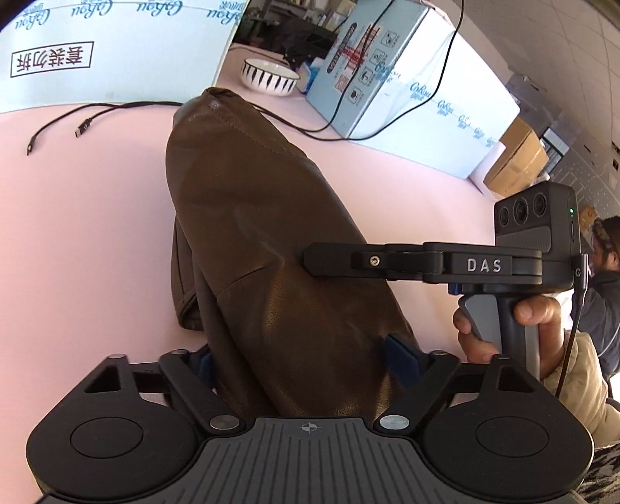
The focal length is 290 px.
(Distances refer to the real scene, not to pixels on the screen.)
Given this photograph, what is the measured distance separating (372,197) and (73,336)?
34.2cm

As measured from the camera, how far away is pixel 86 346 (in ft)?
0.38

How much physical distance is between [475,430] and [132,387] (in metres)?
0.09

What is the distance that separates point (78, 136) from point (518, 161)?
1.14 meters

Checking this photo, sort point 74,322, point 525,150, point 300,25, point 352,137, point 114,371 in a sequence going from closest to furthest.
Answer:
point 114,371, point 74,322, point 352,137, point 525,150, point 300,25

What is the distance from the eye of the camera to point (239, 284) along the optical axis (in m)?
0.13

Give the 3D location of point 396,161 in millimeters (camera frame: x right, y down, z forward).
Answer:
(161, -199, 503)

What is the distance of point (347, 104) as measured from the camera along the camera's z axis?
16.83 inches

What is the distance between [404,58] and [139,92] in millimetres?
374

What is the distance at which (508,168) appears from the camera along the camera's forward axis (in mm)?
780

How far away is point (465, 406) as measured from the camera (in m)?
0.06

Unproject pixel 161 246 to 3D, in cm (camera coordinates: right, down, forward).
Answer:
(-10.2, -1.4, 17.9)

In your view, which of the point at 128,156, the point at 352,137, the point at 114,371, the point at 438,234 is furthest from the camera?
the point at 352,137

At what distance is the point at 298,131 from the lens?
396 mm

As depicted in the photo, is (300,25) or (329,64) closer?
(329,64)

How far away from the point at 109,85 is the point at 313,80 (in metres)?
0.39

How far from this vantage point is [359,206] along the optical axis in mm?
326

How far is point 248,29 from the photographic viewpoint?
2281 millimetres

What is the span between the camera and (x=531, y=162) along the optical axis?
0.81m

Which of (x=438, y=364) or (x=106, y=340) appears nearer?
(x=438, y=364)

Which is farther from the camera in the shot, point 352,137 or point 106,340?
point 352,137

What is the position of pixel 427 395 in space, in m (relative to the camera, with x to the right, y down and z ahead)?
(0.033, 0.036, 0.070)

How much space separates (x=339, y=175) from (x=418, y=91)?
0.773 feet
